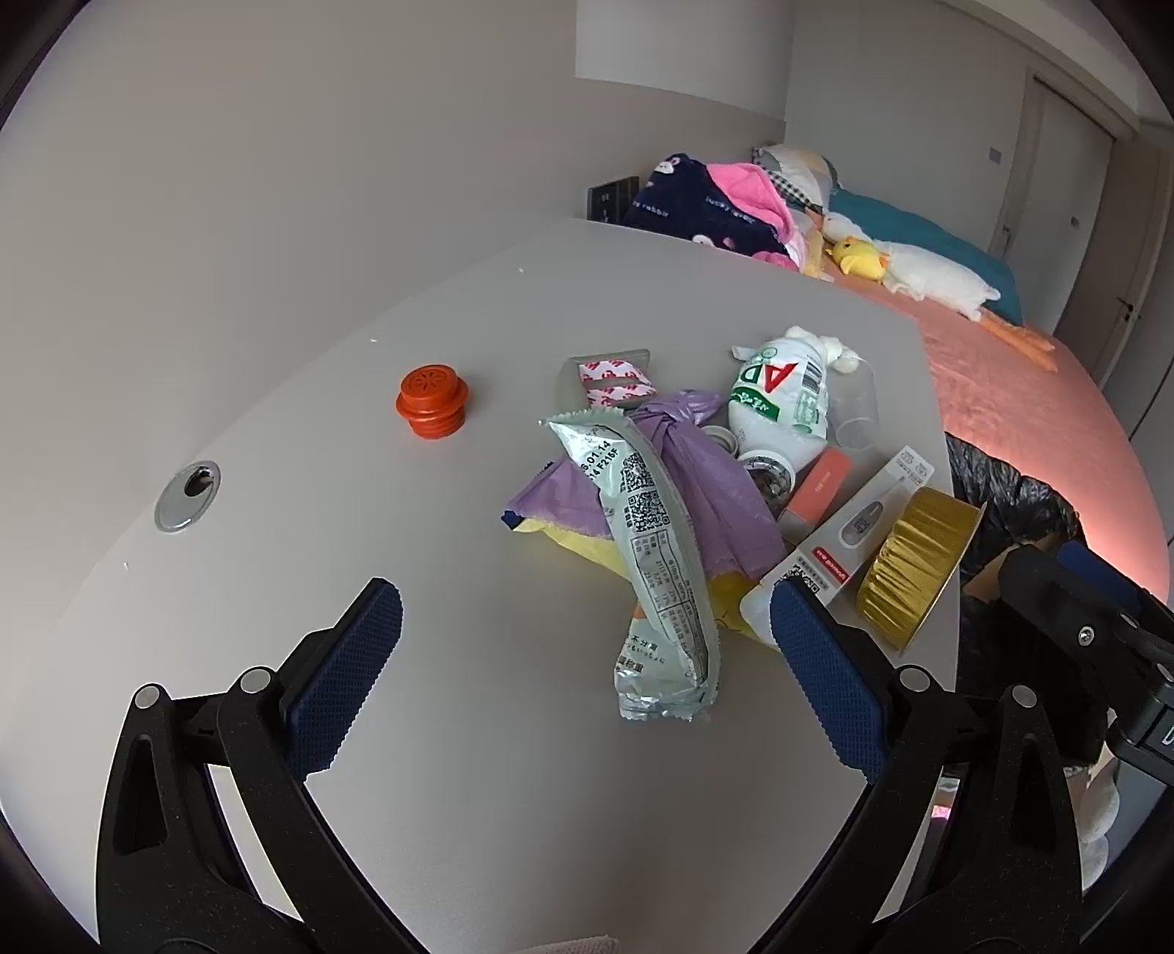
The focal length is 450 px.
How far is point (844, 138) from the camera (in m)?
1.89
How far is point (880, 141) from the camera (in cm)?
177.9
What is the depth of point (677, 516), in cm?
16.3
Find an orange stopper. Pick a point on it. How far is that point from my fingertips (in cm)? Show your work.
Where the fingertips would meet: pixel (588, 585), depth: about 13.1 cm
Orange stopper: pixel (434, 395), depth: about 24.0 cm
Forward = object depth - fingertip depth = 24.0 - 13.1 = 10.9 cm
Right of the fingertips: about -8.6 cm
Down from the fingertips: about -7.5 cm
Distance = sqrt(forward^2 + right^2 + down^2) = sqrt(10.9^2 + (-8.6)^2 + (-7.5)^2) = 15.8 cm
